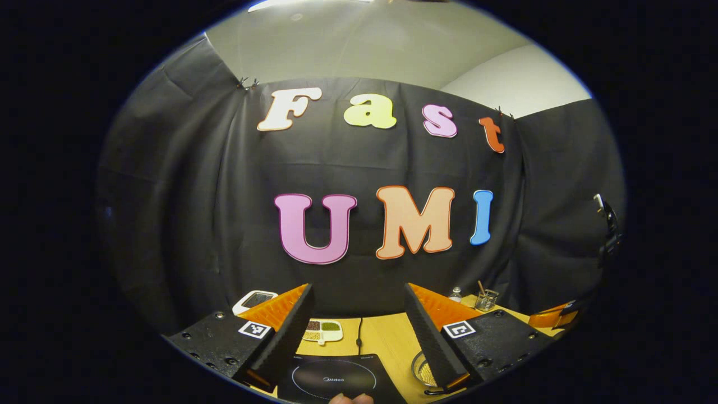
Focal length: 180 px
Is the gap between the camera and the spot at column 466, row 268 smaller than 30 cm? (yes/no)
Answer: no
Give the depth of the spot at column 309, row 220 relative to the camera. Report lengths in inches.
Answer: about 26.3 in
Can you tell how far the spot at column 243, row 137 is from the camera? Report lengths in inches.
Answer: about 26.3 in
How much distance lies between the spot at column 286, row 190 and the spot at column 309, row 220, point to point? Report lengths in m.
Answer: about 0.168 m
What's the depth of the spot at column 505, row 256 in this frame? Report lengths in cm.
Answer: about 76.0 cm
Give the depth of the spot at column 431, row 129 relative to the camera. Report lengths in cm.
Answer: about 74.0 cm
